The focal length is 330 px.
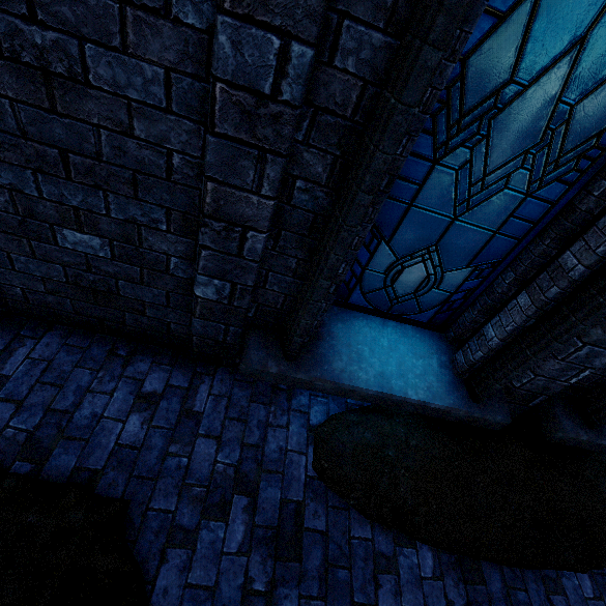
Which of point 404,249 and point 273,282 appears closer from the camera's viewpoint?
point 273,282

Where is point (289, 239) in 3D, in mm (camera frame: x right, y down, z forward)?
(-88, -414, 2193)

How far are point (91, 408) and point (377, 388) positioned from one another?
7.55 ft

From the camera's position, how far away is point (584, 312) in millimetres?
2169

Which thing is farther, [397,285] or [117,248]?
[397,285]

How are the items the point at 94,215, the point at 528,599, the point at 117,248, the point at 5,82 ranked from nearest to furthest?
1. the point at 5,82
2. the point at 94,215
3. the point at 117,248
4. the point at 528,599

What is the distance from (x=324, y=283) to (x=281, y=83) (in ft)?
3.47

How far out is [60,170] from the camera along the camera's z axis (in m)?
1.95

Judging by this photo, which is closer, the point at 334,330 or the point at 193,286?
the point at 193,286

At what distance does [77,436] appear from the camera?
2.43 m

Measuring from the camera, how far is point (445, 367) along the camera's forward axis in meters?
3.11

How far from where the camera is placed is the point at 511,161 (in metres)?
2.15

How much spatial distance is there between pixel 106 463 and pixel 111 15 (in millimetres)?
2642

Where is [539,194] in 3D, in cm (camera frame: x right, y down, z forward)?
(162, -74, 229)

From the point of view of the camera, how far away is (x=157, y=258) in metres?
2.37

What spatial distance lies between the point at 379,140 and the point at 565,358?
2.55 metres

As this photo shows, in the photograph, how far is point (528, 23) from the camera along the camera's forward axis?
169 cm

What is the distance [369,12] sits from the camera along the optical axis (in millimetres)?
1391

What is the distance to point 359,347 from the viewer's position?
296cm

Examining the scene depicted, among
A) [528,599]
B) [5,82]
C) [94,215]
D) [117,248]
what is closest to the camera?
[5,82]

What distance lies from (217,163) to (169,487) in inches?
88.0

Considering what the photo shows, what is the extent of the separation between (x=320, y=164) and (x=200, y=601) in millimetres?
2725

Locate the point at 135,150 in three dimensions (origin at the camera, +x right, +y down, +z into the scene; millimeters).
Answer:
(-927, -841, 1846)
